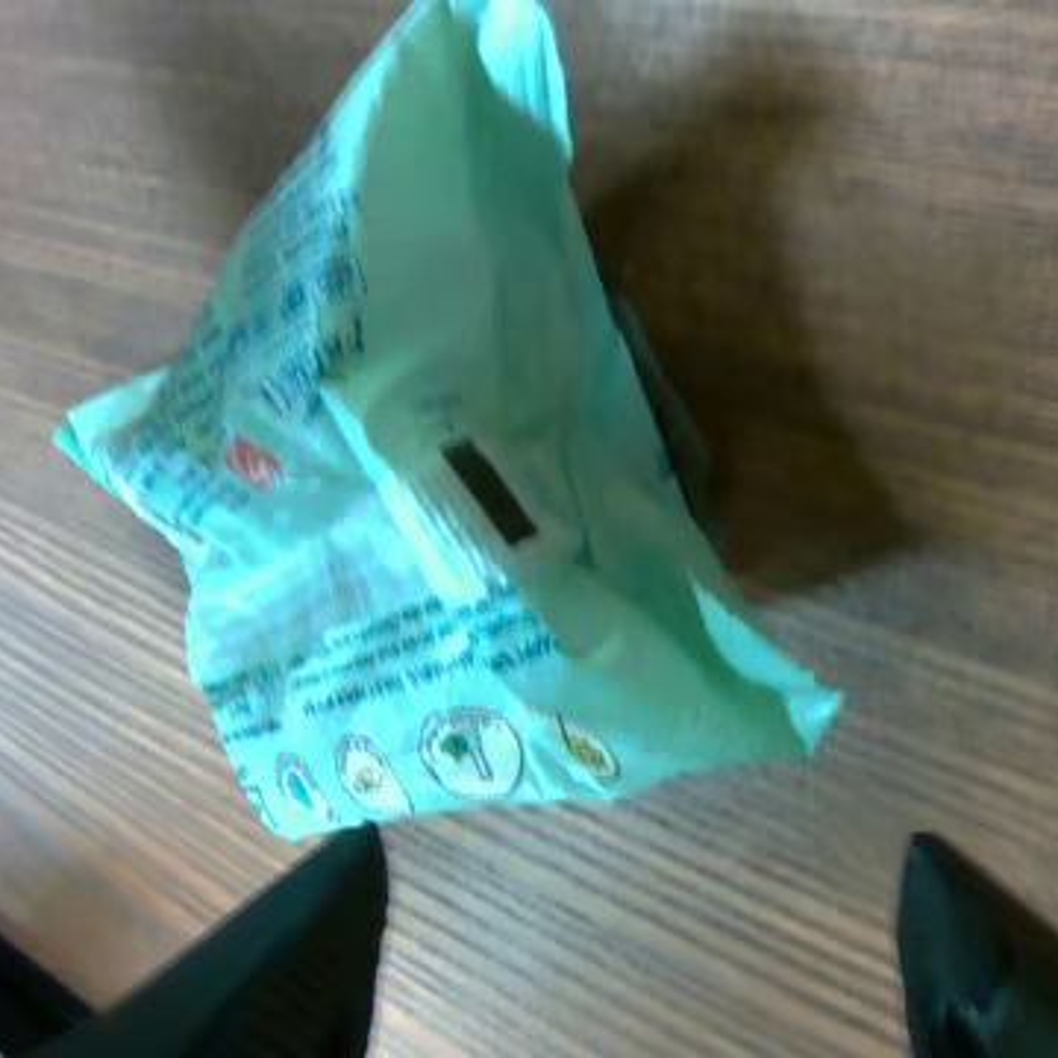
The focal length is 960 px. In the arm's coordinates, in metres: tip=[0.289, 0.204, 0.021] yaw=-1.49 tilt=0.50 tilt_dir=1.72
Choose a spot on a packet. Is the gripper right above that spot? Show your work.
Packet: pixel (415, 501)
Going straight down, the gripper lands at: (767, 699)
Offset right in the image ≈ -0.020 m
Offset up in the image ≈ 0.038 m
Image right, in the arm's axes = (cos(yaw), sin(yaw)) = (cos(-1.49), sin(-1.49)) = (0.081, -0.997)
Image up, in the arm's axes = (-sin(yaw), cos(yaw)) = (0.997, 0.081)
Move = offset right × image right + offset up × image up = -0.020 × (0.081, -0.997) + 0.038 × (0.997, 0.081) = (0.036, 0.023) m
New position = tip + move = (0.289, 0.204) + (0.036, 0.023) = (0.325, 0.227) m
Length of the move = √(0.036² + 0.023²) = 0.043 m
Lined up (within 0.02 m)? 0.043 ≥ 0.02, so no
